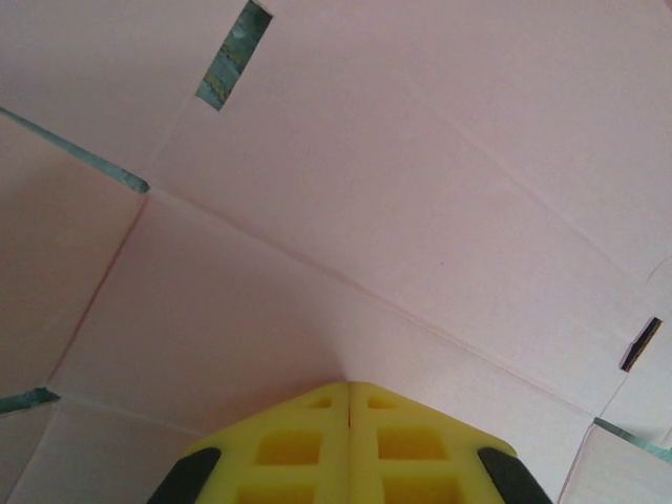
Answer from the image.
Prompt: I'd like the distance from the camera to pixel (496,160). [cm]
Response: 10.1 cm from the camera.

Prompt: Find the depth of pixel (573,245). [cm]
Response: 11.3 cm from the camera.

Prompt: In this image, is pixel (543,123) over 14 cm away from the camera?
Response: no

